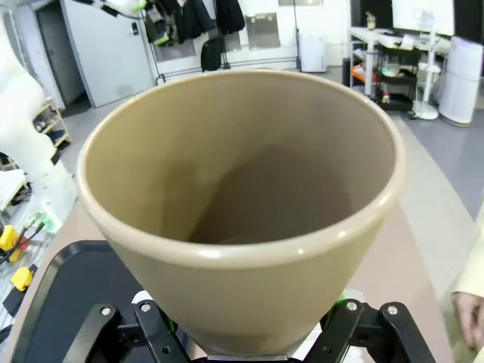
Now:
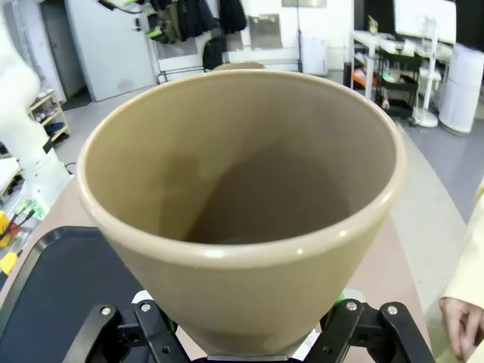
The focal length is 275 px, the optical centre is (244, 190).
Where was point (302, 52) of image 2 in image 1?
[301, 50]
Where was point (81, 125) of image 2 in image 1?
[82, 132]
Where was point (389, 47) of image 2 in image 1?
[388, 41]
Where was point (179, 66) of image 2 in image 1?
[177, 69]
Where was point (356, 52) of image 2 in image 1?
[355, 48]
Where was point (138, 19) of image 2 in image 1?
[135, 23]
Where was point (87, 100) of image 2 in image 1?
[86, 106]
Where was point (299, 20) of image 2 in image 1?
[296, 18]
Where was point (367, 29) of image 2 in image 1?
[365, 25]
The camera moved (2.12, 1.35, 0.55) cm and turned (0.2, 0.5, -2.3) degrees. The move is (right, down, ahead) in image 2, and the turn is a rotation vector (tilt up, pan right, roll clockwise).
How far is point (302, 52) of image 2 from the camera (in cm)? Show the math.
Same point in image 1: (301, 50)
Lens distortion: too large to triangulate
Depth by eye ≈ 321.3 cm
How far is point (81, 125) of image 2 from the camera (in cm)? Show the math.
Same point in image 1: (82, 132)
Lens distortion: too large to triangulate
Depth by eye ≈ 302.8 cm
